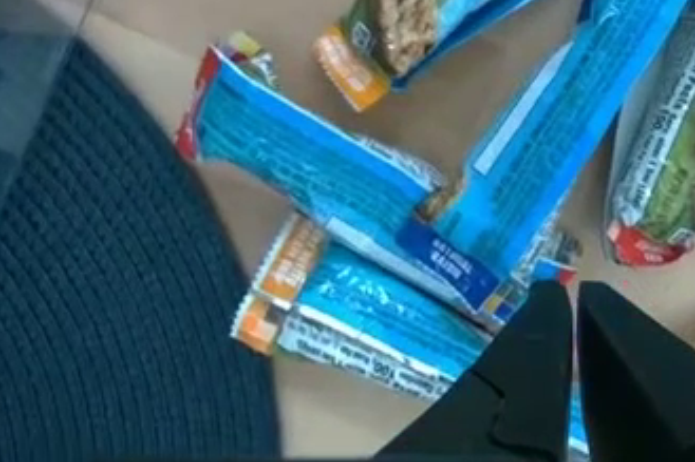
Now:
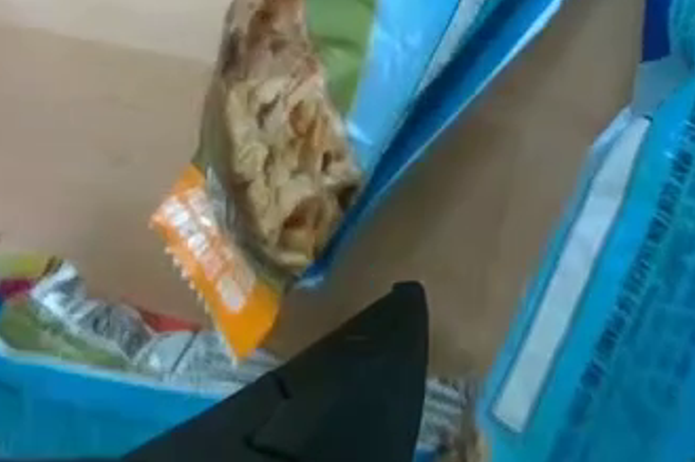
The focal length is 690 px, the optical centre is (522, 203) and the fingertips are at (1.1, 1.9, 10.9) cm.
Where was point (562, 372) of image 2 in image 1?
[512, 146]
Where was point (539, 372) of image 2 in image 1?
[501, 146]
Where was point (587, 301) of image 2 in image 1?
[532, 113]
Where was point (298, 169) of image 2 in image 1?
[412, 28]
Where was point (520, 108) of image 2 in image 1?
[510, 38]
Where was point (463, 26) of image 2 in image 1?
out of view
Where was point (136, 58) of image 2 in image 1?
out of view
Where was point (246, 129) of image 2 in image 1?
[390, 4]
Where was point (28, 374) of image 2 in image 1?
[253, 91]
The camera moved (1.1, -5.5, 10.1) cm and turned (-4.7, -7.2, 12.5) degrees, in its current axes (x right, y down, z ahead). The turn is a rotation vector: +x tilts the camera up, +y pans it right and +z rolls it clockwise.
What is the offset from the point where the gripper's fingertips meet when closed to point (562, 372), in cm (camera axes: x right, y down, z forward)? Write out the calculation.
Same point in image 1: (512, 146)
Lens distortion: small
Without the rotation = (512, 146) rotated by (4.7, 7.2, -12.5) degrees = (580, 83)
Parallax in y = 83 - 372 = -289 px
Pixels from centre = 83 - 203 = -120 px
Depth = (focal length * move down - pixels from centre * move ahead) / parallax = (690 * (-5.5) - (-120) * 10.1) / (-289) = (-3795 - (-1212)) / (-289) = -2583 / (-289) = 8.9 cm
Right of the camera = (x - centre x) * depth / focal length = (562 - 522) * 8.9 / 690 = 0.5 cm
Down from the camera = (y - centre y) * depth / focal length = (372 - 203) * 8.9 / 690 = 2.2 cm
Offset = (right, down, depth) - fingertips = (0.5, 2.2, 8.9) - (1.1, 1.9, 10.9) = (-0.6, 0.3, -2.0) cm
Would closing now pinch that exact spot? yes
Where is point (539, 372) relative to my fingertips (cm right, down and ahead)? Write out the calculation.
Same point in image 1: (501, 146)
Lens distortion: small
Without the rotation = (501, 146) rotated by (4.7, 7.2, -12.5) degrees = (569, 85)
Parallax in y = 85 - 372 = -287 px
Pixels from centre = 85 - 203 = -118 px
Depth = (focal length * move down - pixels from centre * move ahead) / parallax = (690 * (-5.5) - (-118) * 10.1) / (-287) = (-3795 - (-1191.8)) / (-287) = -2603.2 / (-287) = 9.1 cm
Right of the camera = (x - centre x) * depth / focal length = (539 - 522) * 9.1 / 690 = 0.2 cm
Down from the camera = (y - centre y) * depth / focal length = (372 - 203) * 9.1 / 690 = 2.2 cm
Offset = (right, down, depth) - fingertips = (0.2, 2.2, 9.1) - (1.1, 1.9, 10.9) = (-0.9, 0.3, -1.8) cm
Would closing now pinch that exact spot? yes
